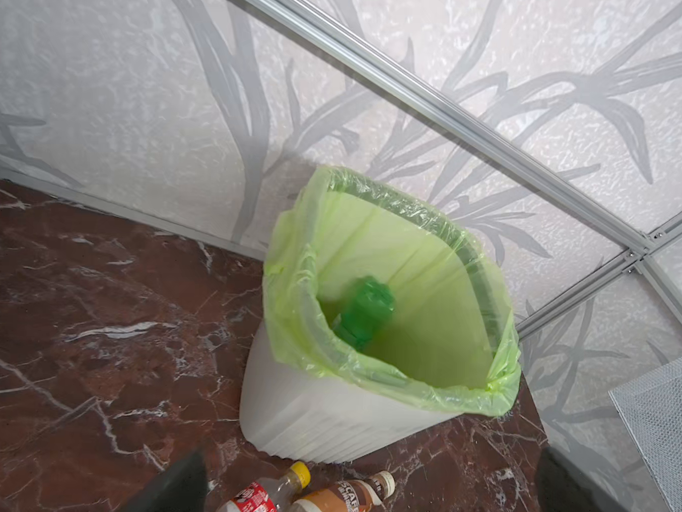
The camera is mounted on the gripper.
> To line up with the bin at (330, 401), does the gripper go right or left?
left
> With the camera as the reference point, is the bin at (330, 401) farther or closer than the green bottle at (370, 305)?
closer
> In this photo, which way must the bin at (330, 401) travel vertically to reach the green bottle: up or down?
up
